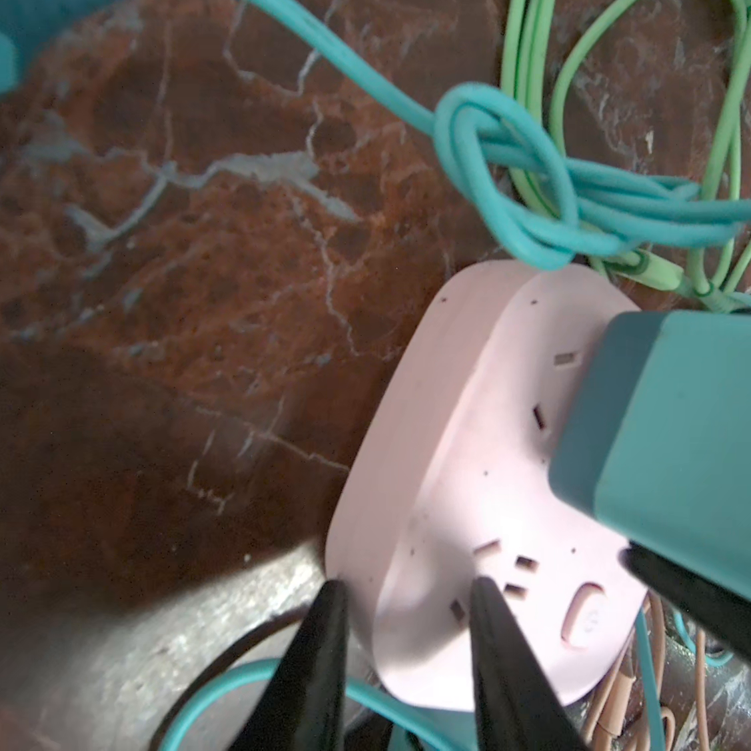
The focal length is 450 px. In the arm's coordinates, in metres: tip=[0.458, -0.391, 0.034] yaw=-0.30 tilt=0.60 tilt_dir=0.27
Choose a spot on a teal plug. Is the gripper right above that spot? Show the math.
Teal plug: pixel (741, 436)
Where the gripper would land: (405, 608)
Error right in the picture ≈ 0.033 m
Error up in the picture ≈ 0.043 m
Picture right, in the arm's axes = (cos(yaw), sin(yaw)) = (cos(-0.30), sin(-0.30)) = (0.955, -0.296)
Picture up, in the arm's axes = (-sin(yaw), cos(yaw)) = (0.296, 0.955)
Move = error right * picture right + error up * picture up = 0.033 * (0.955, -0.296) + 0.043 * (0.296, 0.955) = (0.044, 0.031) m
Target = tip + move = (0.458, -0.391) + (0.044, 0.031) = (0.502, -0.360) m
Distance to move = sqrt(0.044^2 + 0.031^2) = 0.054 m
Lined up (within 0.02 m)? 0.054 >= 0.02, so no
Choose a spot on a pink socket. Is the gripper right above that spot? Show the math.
Pink socket: pixel (465, 436)
Where the gripper would land: (405, 608)
Error right in the picture ≈ 0.010 m
Error up in the picture ≈ 0.036 m
Picture right, in the arm's axes = (cos(yaw), sin(yaw)) = (cos(-0.30), sin(-0.30)) = (0.955, -0.296)
Picture up, in the arm's axes = (-sin(yaw), cos(yaw)) = (0.296, 0.955)
Move = error right * picture right + error up * picture up = 0.010 * (0.955, -0.296) + 0.036 * (0.296, 0.955) = (0.020, 0.031) m
Target = tip + move = (0.458, -0.391) + (0.020, 0.031) = (0.478, -0.360) m
Distance to move = sqrt(0.020^2 + 0.031^2) = 0.037 m
Lined up (within 0.02 m)? 0.037 >= 0.02, so no
